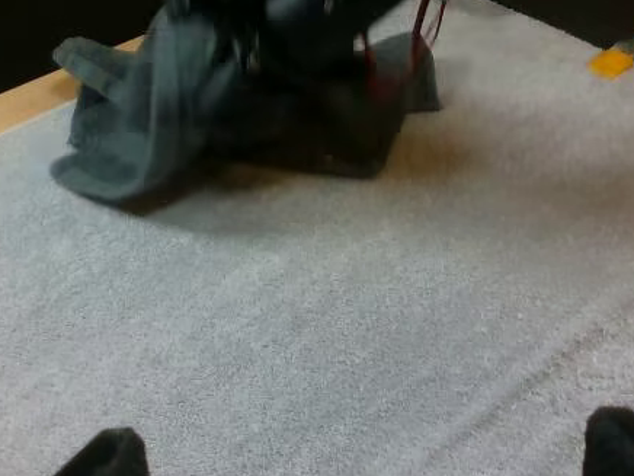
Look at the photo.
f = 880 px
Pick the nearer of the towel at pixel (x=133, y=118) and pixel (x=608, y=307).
pixel (x=608, y=307)
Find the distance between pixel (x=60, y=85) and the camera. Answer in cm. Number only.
75.4
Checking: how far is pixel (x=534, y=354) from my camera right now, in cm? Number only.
52.0
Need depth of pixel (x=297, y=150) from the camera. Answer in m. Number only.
0.659
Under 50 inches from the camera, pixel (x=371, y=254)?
Yes.
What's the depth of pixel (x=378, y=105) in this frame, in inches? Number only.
26.5
